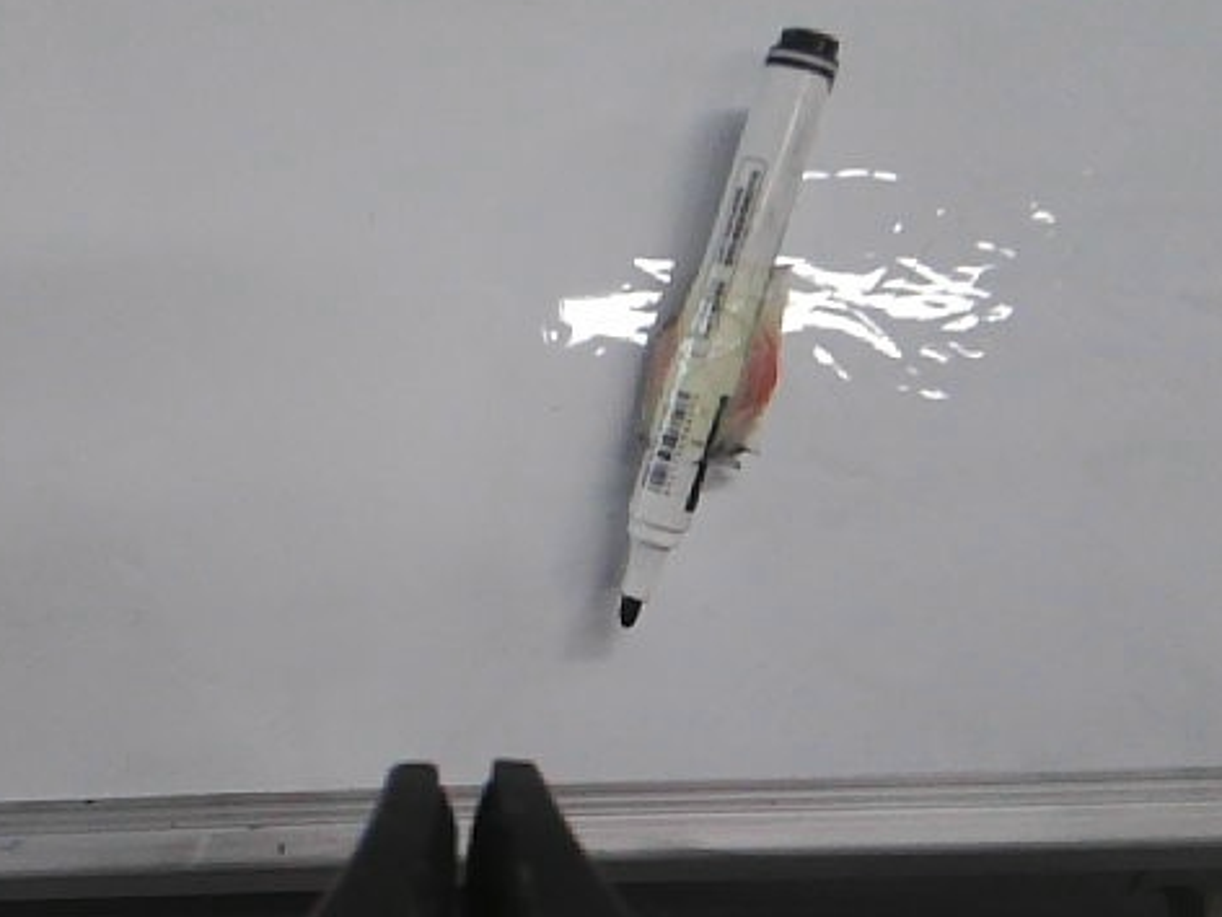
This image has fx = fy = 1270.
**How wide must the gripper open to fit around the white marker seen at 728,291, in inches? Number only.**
0.6

